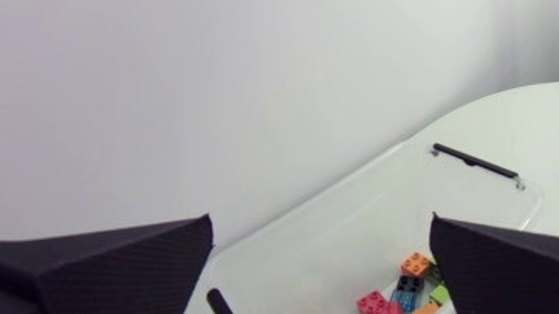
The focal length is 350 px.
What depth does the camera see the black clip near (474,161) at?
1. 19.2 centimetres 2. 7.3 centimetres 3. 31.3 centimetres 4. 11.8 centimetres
3
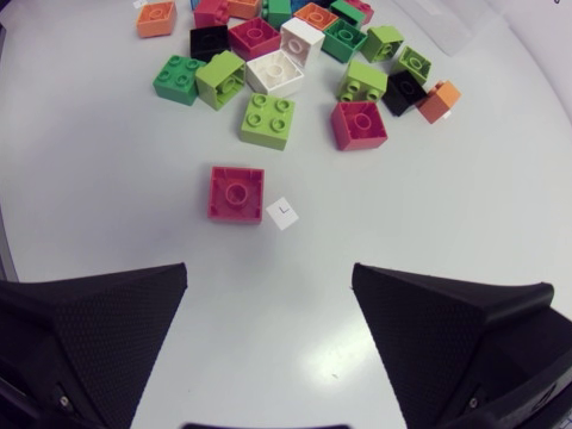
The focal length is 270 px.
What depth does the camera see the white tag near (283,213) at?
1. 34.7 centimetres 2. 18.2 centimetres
2
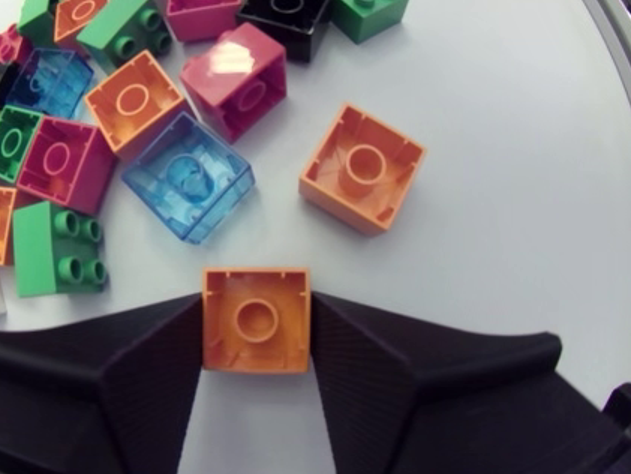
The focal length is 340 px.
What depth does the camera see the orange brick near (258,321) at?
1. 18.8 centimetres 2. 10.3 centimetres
2
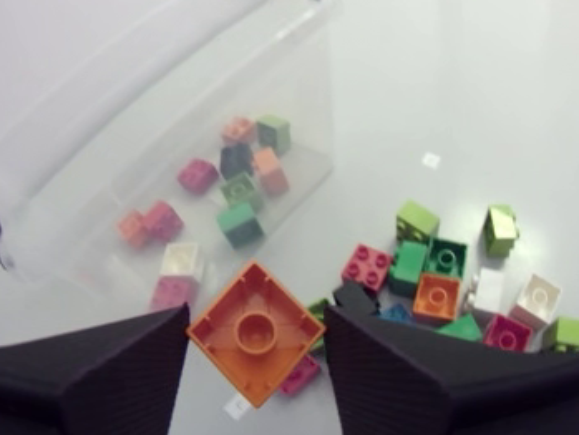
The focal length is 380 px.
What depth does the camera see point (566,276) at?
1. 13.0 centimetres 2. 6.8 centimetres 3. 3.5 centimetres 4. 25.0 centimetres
4
